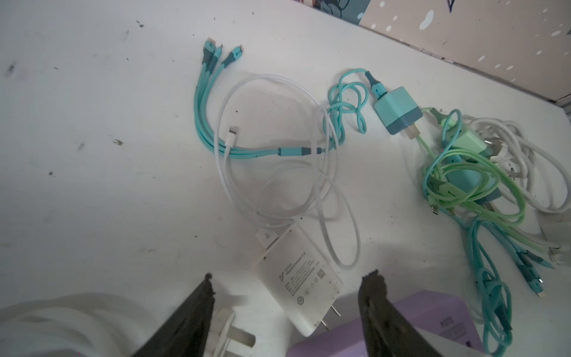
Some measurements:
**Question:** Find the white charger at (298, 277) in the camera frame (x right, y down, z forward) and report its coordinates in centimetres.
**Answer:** (1.0, 7.1, 14.9)

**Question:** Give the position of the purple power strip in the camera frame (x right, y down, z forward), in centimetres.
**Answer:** (12.8, 10.8, 16.7)

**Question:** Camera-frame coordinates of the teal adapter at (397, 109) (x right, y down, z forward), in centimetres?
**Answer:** (13.7, -7.3, 24.2)

